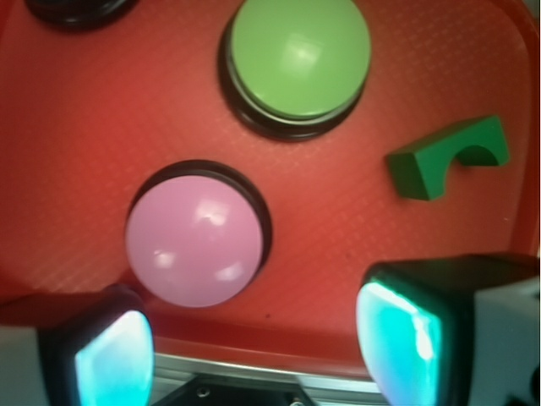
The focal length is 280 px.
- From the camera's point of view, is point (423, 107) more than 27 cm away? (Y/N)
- N
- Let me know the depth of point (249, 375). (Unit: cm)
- 17.8 cm
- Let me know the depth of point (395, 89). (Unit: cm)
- 17.7 cm
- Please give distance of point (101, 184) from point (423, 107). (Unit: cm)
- 21.5 cm
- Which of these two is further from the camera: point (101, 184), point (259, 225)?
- Point (101, 184)
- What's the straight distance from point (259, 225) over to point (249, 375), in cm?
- 10.5 cm
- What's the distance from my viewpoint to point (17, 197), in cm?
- 16.8 cm
